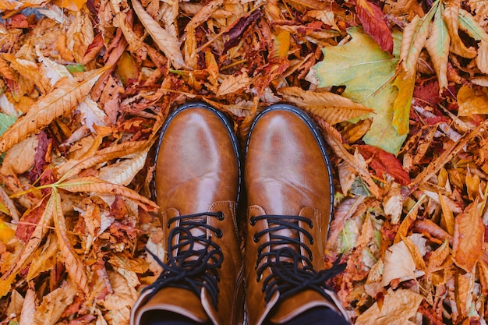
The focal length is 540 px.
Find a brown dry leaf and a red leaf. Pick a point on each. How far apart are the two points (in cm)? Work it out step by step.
Brown dry leaf: at (68, 247), depth ~ 67.6 cm
Red leaf: at (384, 164), depth ~ 68.1 cm
Offset in the image plane ~ 41.2 cm
Depth offset = 68.1 - 67.6 = 0.5 cm
Total distance = sqrt(offset in the image plane**2 + depth offset**2) = sqrt(41.2**2 + 0.5**2) = 41.2 cm
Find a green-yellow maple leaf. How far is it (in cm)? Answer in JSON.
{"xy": [366, 83], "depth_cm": 67.1}
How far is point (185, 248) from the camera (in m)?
0.674
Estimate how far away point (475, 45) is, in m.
0.665
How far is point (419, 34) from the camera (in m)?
0.652
